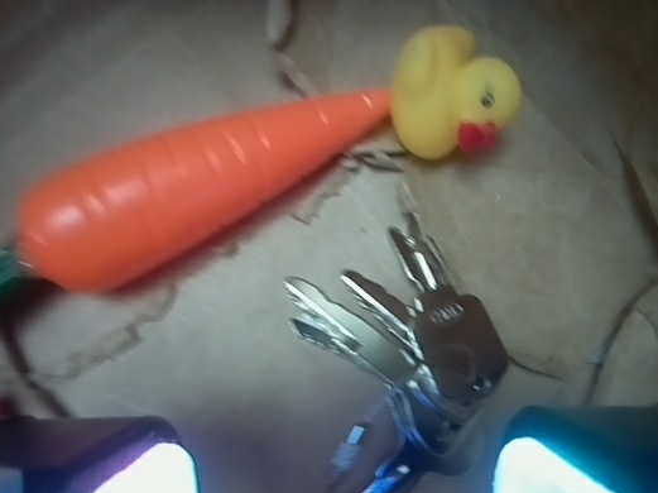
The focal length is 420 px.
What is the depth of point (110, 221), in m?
0.087
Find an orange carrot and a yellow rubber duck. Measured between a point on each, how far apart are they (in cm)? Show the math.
Orange carrot: pixel (190, 186), depth ≈ 9.0 cm
Yellow rubber duck: pixel (452, 92), depth ≈ 9.5 cm
Gap in the image plane ≈ 6.3 cm
Depth gap = 9.5 − 9.0 = 0.5 cm
Total distance = √(gap in the image plane² + depth gap²) = √(6.3² + 0.5²) = 6.3 cm
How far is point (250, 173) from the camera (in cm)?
9.5
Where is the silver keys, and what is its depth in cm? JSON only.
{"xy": [411, 368], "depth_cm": 11.1}
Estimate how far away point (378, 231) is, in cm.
11.5
